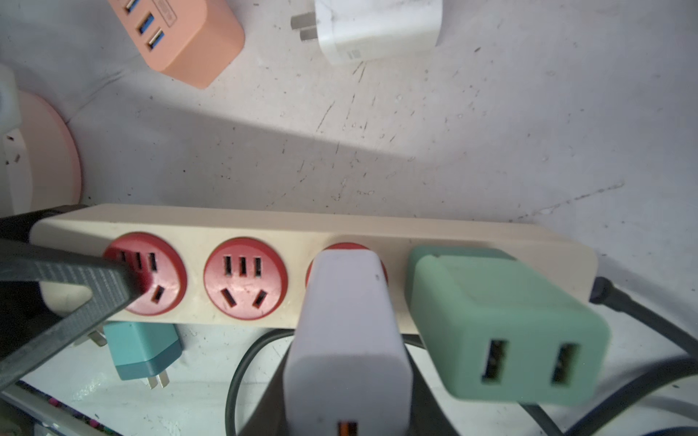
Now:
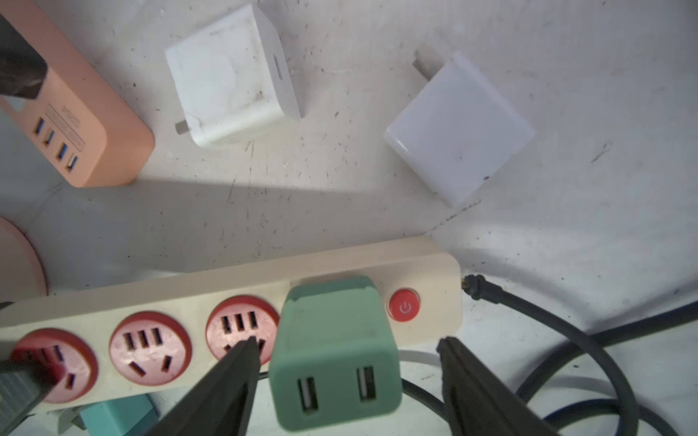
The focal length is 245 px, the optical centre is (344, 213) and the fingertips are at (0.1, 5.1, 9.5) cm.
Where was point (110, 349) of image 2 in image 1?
[205, 270]
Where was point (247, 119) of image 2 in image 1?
[394, 22]
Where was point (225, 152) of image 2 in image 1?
[330, 70]
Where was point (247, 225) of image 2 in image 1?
[333, 160]
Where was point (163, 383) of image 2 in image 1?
[250, 319]
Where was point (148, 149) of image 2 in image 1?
[235, 50]
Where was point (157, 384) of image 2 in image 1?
[244, 318]
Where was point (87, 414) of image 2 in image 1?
[111, 330]
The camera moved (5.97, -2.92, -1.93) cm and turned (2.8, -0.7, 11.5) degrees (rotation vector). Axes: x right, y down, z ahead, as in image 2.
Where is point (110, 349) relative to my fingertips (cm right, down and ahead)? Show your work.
Same point in image 1: (205, 270)
Lens distortion: small
With the camera's turn undone = (205, 270) rotated by (-2.8, 0.7, -11.5) degrees = (222, 309)
Disparity in x = 222 - 110 = 112 px
Pixels from centre = 222 - 344 = -122 px
Depth = (focal length * move right - pixels from centre * move ahead) / disparity = (245 * 5.97 - (-122) * (-1.93)) / 112 = (1462.65 - 235.46) / 112 = 1227.19 / 112 = 11.0 cm
Right of the camera ~ -10.6 cm
Down from the camera ~ 5.8 cm
Offset = (right, down, depth) - fingertips = (-10.6, 5.8, 11.0) - (0.1, 5.1, 9.5) = (-10.7, 0.7, 1.5) cm
Between the fingers? no
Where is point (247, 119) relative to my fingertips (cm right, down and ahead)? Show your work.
Same point in image 1: (394, 22)
Lens distortion: small
With the camera's turn undone = (394, 22) rotated by (-2.8, 0.7, -11.5) degrees = (359, 34)
Disparity in x = 359 - 247 = 112 px
Pixels from centre = 359 - 344 = 15 px
Depth = (focal length * move right - pixels from centre * move ahead) / disparity = (245 * 5.97 - 15 * (-1.93)) / 112 = (1462.65 - (-28.95)) / 112 = 1491.6 / 112 = 13.3 cm
Right of the camera ~ -5.3 cm
Down from the camera ~ -4.8 cm
Offset = (right, down, depth) - fingertips = (-5.3, -4.8, 13.3) - (0.1, 5.1, 9.5) = (-5.4, -9.9, 3.8) cm
Between the fingers? no
